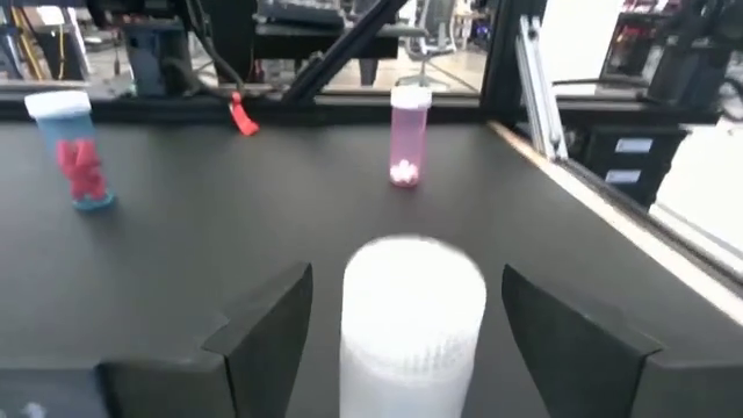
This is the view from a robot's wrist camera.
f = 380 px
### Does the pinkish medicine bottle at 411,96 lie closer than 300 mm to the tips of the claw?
Yes.

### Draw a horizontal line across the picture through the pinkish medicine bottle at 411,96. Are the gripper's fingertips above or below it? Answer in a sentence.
In the picture, the gripper's fingertips are below the pinkish medicine bottle at 411,96.

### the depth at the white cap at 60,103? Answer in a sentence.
The scene depth at the white cap at 60,103 is 197 mm.

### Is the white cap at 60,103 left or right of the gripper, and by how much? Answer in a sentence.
To line the gripper up with the white cap at 60,103, it needs to move 177 mm left.

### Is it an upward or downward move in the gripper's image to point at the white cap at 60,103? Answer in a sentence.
To line up on the white cap at 60,103, the camera view shows the gripper should go up.

